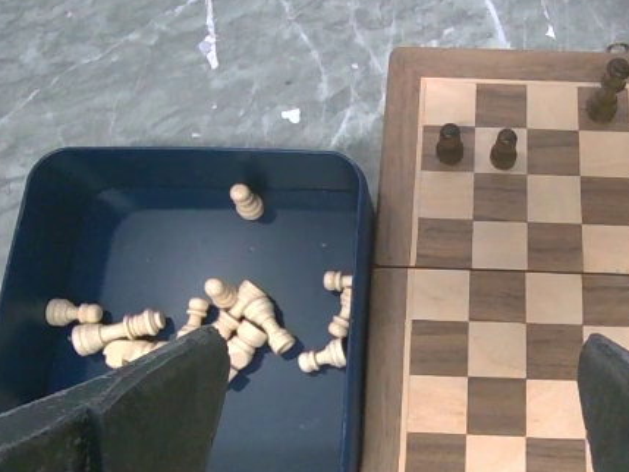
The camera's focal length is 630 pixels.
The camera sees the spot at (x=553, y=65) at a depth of 15 in.
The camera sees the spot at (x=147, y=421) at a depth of 4 in.
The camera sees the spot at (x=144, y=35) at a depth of 18 in.
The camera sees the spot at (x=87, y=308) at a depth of 15 in.
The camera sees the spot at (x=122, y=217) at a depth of 16 in.
